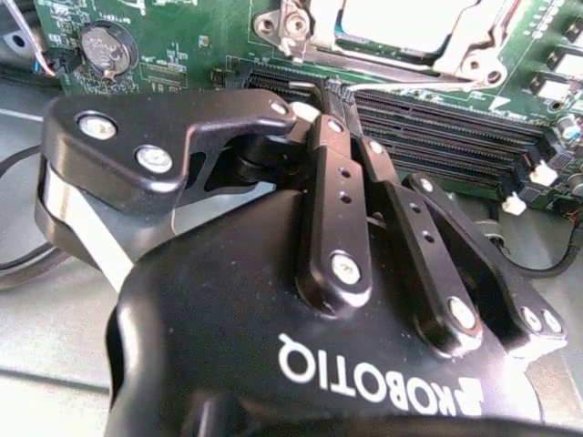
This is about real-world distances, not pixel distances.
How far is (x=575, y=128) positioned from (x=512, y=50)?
0.046 meters

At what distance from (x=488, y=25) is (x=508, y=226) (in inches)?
4.13

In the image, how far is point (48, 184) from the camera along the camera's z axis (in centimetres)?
7.4

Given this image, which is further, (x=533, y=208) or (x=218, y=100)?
(x=533, y=208)

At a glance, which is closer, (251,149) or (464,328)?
(464,328)

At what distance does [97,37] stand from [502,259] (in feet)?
0.555

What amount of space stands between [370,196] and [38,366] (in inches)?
4.42

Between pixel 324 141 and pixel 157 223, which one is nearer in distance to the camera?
pixel 157 223

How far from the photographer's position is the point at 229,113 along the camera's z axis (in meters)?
0.092

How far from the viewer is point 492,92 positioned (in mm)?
151

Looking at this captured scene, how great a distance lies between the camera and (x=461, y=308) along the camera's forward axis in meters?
0.068

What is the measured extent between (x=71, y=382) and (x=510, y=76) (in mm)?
192

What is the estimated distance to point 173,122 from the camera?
0.261 ft

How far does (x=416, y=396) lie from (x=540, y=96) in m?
0.141

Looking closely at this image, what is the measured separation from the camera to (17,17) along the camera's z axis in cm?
13.2

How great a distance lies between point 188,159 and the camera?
75 millimetres

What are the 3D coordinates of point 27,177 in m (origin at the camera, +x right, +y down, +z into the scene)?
(-0.116, -0.018, 0.158)

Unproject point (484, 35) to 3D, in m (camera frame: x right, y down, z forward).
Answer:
(0.071, -0.067, 0.132)

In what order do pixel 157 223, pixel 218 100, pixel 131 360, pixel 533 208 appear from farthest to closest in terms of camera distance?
pixel 533 208
pixel 218 100
pixel 157 223
pixel 131 360

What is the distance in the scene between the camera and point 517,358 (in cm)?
7.8

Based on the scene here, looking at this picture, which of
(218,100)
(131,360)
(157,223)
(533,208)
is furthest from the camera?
(533,208)

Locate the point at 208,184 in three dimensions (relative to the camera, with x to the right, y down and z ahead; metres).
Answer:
(-0.025, -0.010, 0.111)

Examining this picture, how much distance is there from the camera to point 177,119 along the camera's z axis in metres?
0.081
